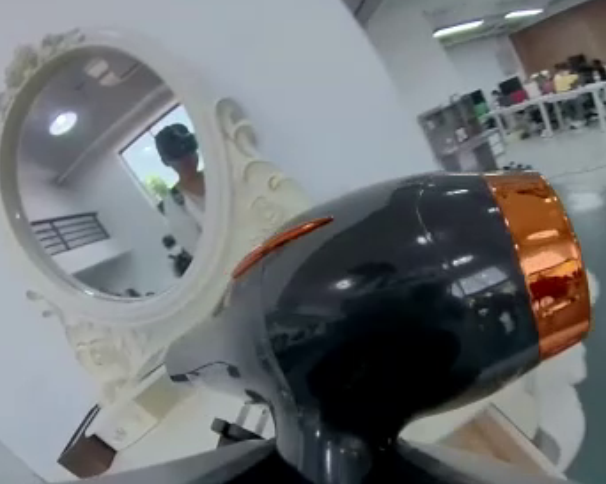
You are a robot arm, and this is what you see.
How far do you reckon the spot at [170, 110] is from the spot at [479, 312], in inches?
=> About 24.0 in.
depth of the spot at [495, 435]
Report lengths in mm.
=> I'd say 171 mm.
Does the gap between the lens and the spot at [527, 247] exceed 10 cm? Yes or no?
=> no
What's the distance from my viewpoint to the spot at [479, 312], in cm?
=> The camera is 6.3 cm from the spot at [479, 312].
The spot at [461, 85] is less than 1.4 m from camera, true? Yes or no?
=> no
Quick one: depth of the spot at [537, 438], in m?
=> Around 0.215 m.
